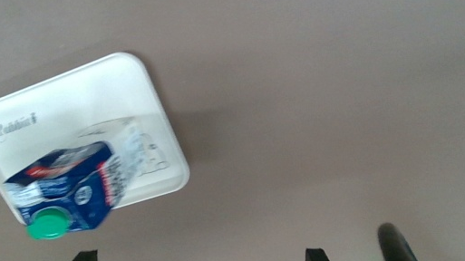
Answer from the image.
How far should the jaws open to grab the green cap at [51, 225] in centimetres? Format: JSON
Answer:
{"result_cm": 3.3}
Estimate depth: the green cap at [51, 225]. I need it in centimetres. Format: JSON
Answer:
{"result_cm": 32.3}
